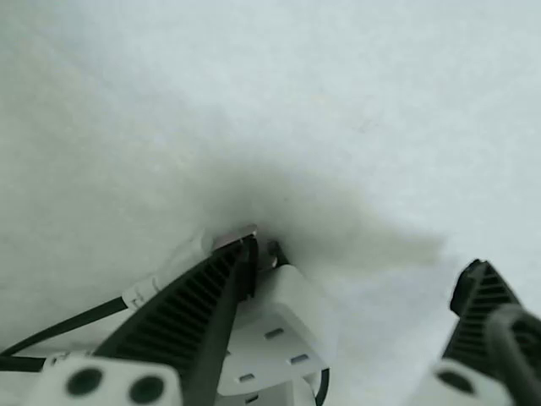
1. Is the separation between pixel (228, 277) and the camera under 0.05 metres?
no
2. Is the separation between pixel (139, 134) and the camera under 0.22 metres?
yes
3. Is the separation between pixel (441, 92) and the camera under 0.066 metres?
no
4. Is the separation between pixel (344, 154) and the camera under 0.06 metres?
no
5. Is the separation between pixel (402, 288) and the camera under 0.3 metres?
yes
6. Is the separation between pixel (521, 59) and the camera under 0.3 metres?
yes
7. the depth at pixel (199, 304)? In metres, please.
The depth is 0.101 metres.
